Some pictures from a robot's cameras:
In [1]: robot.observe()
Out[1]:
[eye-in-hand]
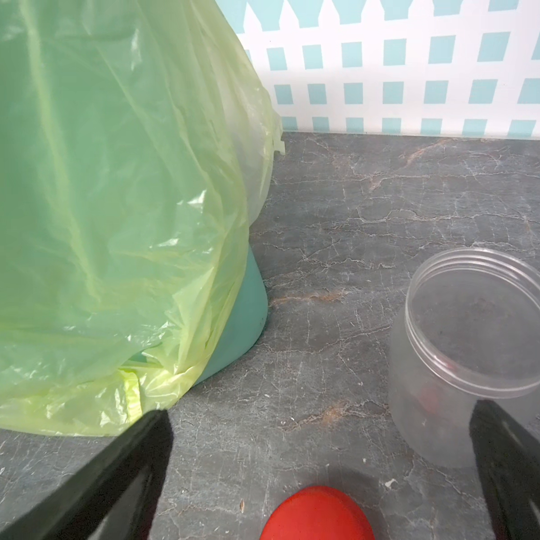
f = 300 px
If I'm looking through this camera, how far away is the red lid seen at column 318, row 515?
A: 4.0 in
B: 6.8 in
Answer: B
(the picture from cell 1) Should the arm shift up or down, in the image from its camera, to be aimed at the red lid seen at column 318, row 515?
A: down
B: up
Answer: A
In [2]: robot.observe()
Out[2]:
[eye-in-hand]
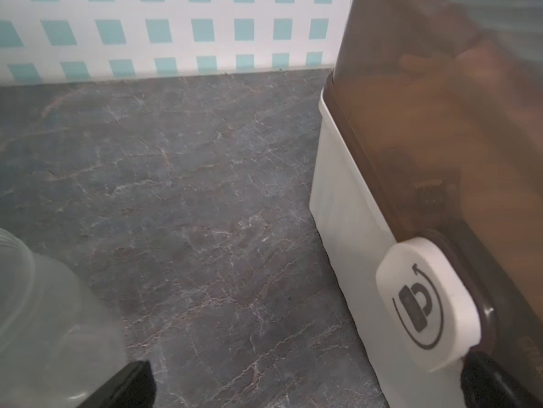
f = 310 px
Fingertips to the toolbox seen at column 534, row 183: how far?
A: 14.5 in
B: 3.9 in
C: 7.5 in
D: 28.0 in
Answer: B
